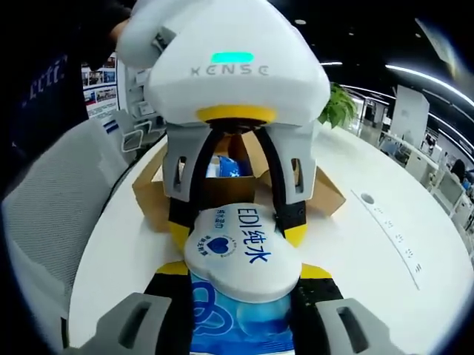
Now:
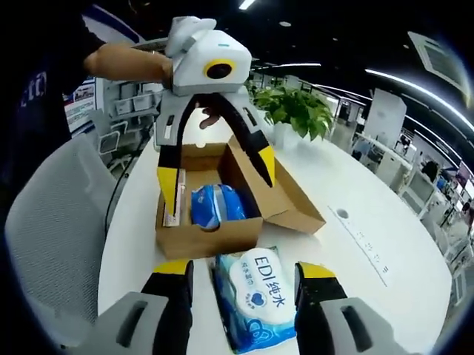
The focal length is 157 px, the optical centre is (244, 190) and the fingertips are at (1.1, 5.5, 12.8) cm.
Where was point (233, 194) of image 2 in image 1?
[232, 163]
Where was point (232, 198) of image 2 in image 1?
[230, 165]
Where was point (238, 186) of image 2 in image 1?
[240, 157]
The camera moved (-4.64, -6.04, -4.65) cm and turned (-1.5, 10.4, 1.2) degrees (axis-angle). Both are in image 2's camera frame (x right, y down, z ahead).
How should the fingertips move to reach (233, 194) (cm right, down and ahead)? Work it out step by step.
Match in image 1: (232, 163)
Lens distortion: small
Corrected for the turn = (232, 163) rotated by (1.5, -10.4, -1.2) degrees = (202, 158)
Disparity in y = 158 - 194 = -36 px
Pixels from centre = 158 - 190 = -32 px
Depth = (focal length * move down - pixels from centre * move ahead) / disparity = (157 * (-6.04) - (-32) * (-4.65)) / (-36) = (-948.28 - 148.8) / (-36) = -1097.08 / (-36) = 30.5 cm
Right of the camera = (x - centre x) * depth / focal length = (233 - 244) * 30.5 / 157 = -2.1 cm
Down from the camera = (y - centre y) * depth / focal length = (194 - 190) * 30.5 / 157 = 0.8 cm
From the fingertips = (right, down, depth) - fingertips = (-2.1, 0.8, 30.5) - (1.1, 5.5, 12.8) = (-3.2, -4.7, 17.7) cm
Is that point where the fingertips would close? no
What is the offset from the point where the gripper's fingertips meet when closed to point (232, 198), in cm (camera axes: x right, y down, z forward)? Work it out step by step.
Match in image 1: (230, 165)
Lens distortion: small
Corrected for the turn = (230, 165) rotated by (1.5, -10.4, -1.2) degrees = (200, 160)
Disparity in y = 160 - 198 = -38 px
Pixels from centre = 160 - 190 = -30 px
Depth = (focal length * move down - pixels from centre * move ahead) / disparity = (157 * (-6.04) - (-30) * (-4.65)) / (-38) = (-948.28 - 139.5) / (-38) = -1087.78 / (-38) = 28.6 cm
Right of the camera = (x - centre x) * depth / focal length = (232 - 244) * 28.6 / 157 = -2.2 cm
Down from the camera = (y - centre y) * depth / focal length = (198 - 190) * 28.6 / 157 = 1.5 cm
From the fingertips = (right, down, depth) - fingertips = (-2.2, 1.5, 28.6) - (1.1, 5.5, 12.8) = (-3.3, -4.0, 15.8) cm
Is that point where the fingertips would close? no
